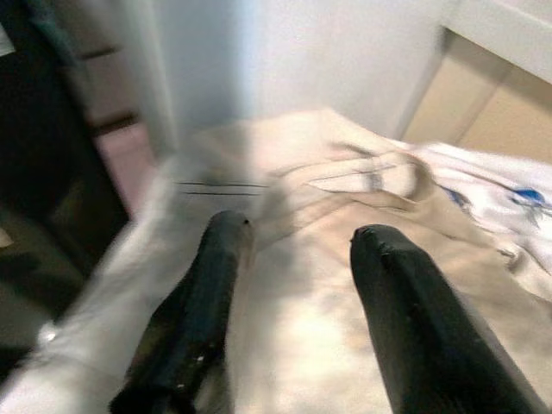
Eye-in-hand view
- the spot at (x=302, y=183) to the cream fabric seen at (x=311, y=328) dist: 0.11 m
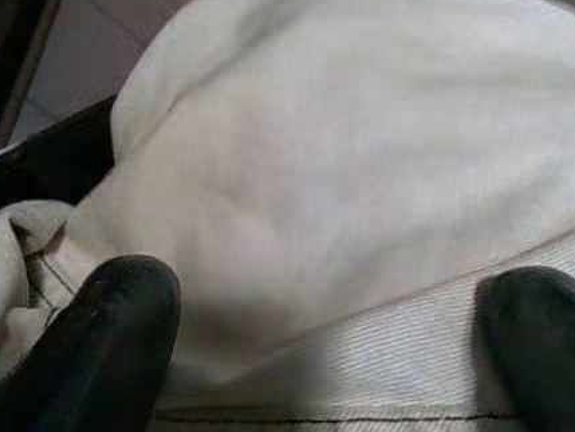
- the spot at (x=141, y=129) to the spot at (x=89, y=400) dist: 0.10 m
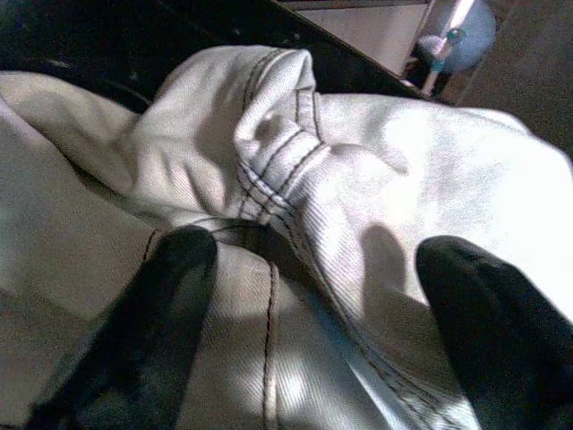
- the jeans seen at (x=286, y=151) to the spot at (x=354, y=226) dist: 0.03 m
